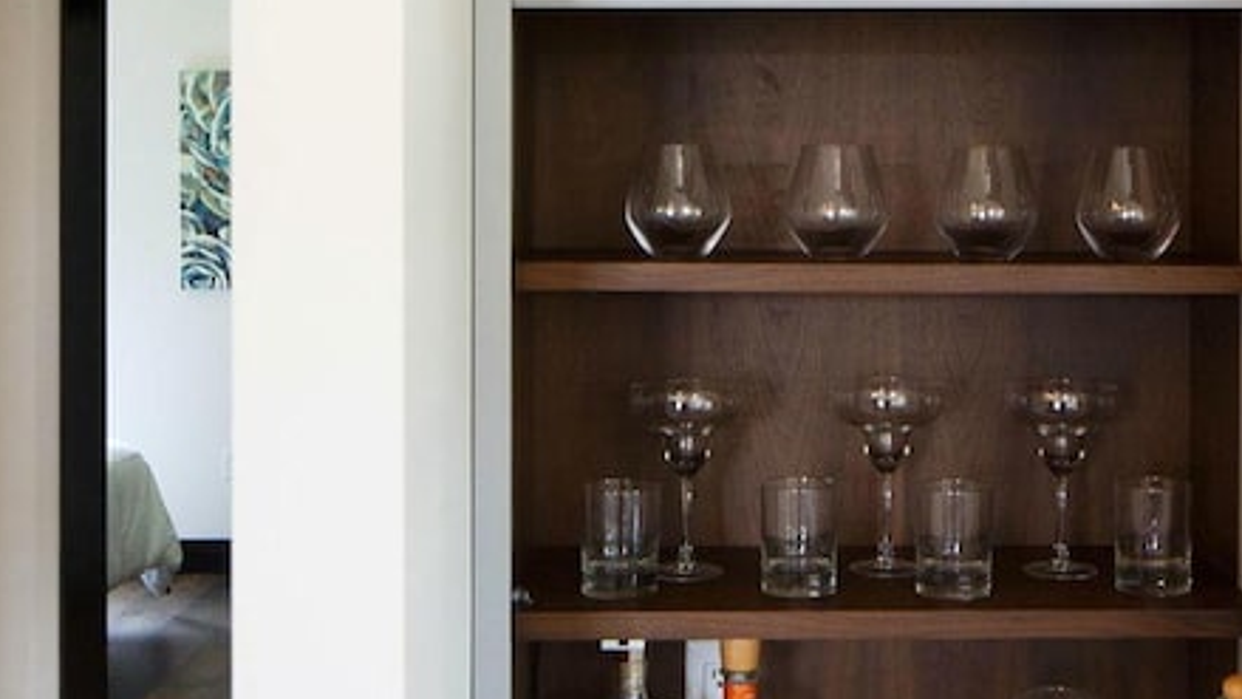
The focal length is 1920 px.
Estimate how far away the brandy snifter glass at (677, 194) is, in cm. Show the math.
Endpoints: (677, 142), (677, 258)
True span ≈ 11.9 cm
Apparent span = 258 - 142 = 116 px
Depth = focal length * true span / apparent span = 1920 * 11.9 / 116 = 197.0 cm
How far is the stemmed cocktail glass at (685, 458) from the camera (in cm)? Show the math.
Endpoints: (678, 382), (707, 581)
True span ≈ 21.2 cm
Apparent span = sqrt((707 - 678)^2 + (581 - 382)^2) = 201 px
Depth = focal length * true span / apparent span = 1920 * 21.2 / 201 = 202.5 cm
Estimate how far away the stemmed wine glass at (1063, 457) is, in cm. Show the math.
Endpoints: (1066, 377), (1064, 582)
True span ≈ 21.8 cm
Apparent span = sqrt((1066 - 1064)^2 + (582 - 377)^2) = 205 px
Depth = focal length * true span / apparent span = 1920 * 21.8 / 205 = 204.2 cm
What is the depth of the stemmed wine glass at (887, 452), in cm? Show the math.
Endpoints: (895, 376), (858, 572)
True span ≈ 21.1 cm
Apparent span = sqrt((895 - 858)^2 + (572 - 376)^2) = 199 px
Depth = focal length * true span / apparent span = 1920 * 21.1 / 199 = 203.6 cm
